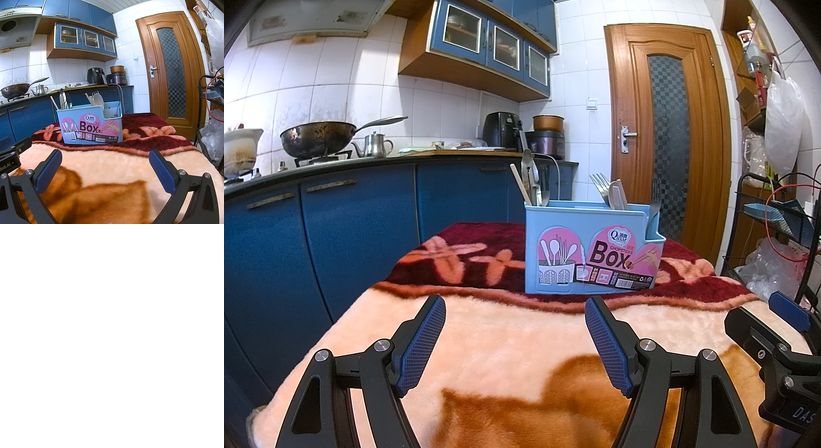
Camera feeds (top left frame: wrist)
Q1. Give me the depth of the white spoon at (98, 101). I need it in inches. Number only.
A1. 12.4

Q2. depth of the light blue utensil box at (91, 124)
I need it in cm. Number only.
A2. 27.3

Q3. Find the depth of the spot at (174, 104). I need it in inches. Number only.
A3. 48.7

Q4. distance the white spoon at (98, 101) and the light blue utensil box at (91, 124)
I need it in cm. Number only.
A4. 7.8

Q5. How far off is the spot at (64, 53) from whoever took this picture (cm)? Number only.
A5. 107.4

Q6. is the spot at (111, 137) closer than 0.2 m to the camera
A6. no

